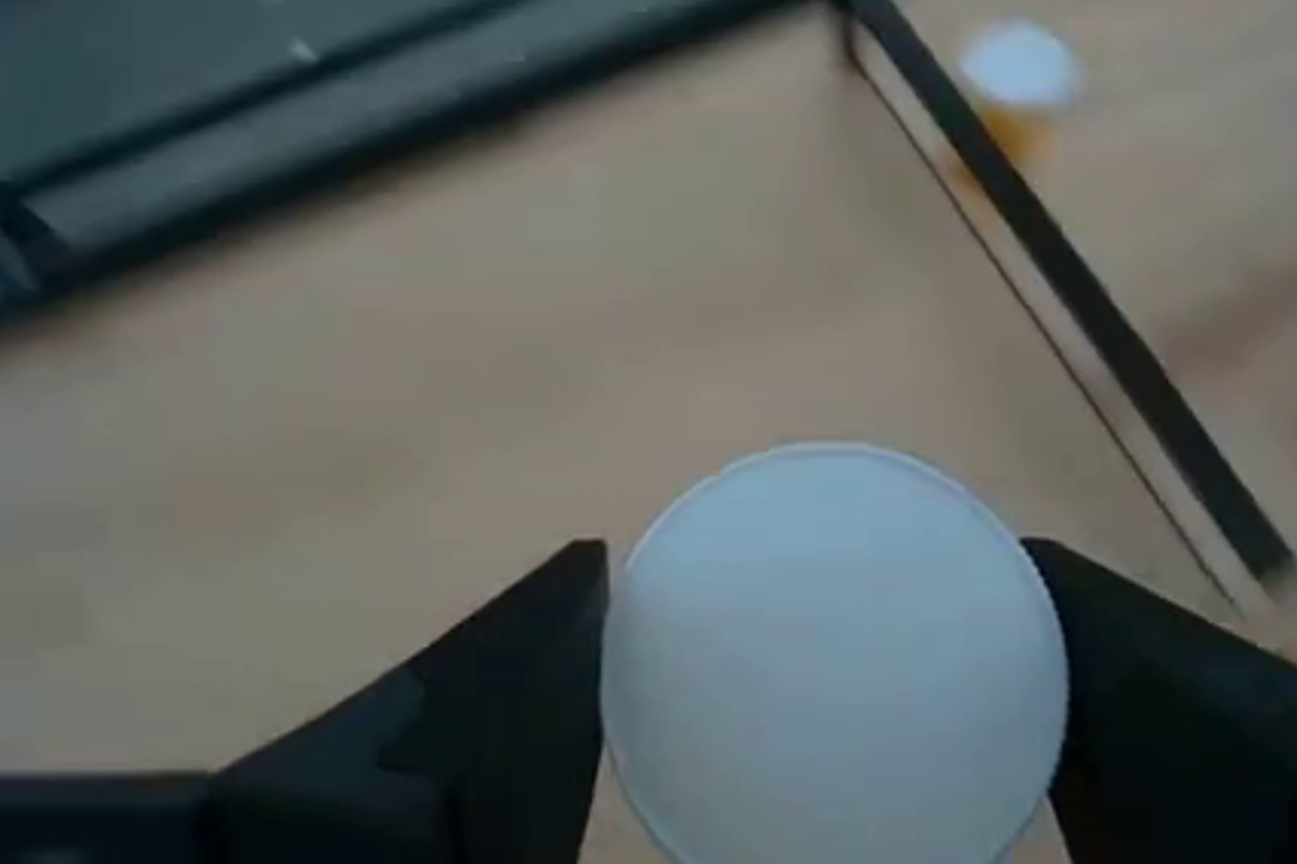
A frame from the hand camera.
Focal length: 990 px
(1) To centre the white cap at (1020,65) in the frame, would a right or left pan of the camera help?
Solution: right
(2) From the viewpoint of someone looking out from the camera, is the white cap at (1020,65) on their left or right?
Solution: right
